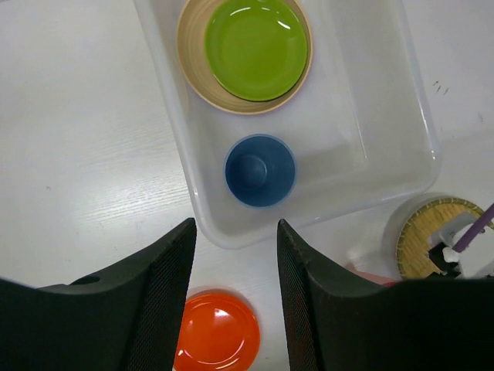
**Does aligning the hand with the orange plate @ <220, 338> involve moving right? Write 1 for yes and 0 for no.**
0

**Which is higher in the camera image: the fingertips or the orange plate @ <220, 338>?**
The fingertips are higher in the camera image.

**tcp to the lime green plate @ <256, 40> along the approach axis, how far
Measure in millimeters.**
366mm in the pointing direction.

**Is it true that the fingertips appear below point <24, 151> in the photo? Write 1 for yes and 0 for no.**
1.

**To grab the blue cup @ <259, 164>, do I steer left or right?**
Right, I think.

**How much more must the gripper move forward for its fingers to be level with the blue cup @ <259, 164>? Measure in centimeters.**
25.2cm from the fingertips.

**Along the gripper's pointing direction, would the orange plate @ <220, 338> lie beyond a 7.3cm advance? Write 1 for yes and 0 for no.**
0

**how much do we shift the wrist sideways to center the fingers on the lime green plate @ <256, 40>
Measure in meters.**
Should be 0.017m to the right.

